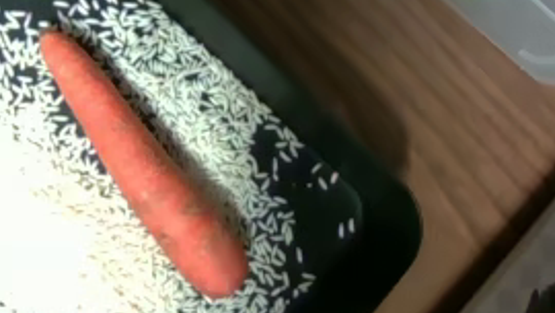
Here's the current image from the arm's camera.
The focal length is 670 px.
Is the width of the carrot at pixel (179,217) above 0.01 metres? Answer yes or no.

Yes

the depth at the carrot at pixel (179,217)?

277 millimetres

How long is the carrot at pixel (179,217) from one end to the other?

135 millimetres

